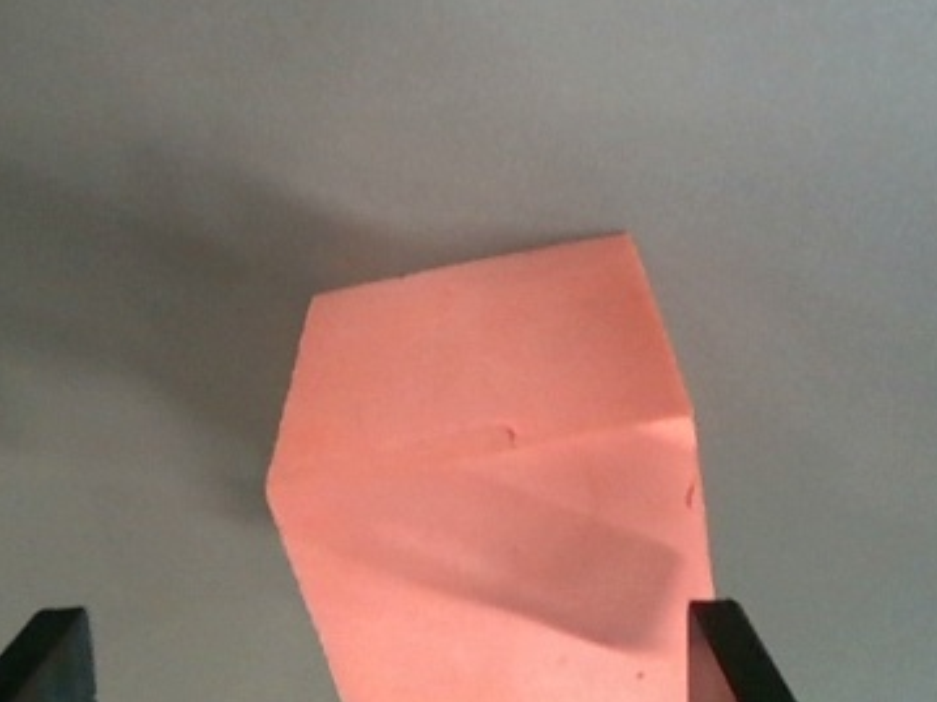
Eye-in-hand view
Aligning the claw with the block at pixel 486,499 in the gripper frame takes 0.6 inches right and 1.1 inches up.
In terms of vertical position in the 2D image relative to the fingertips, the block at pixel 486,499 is further up.
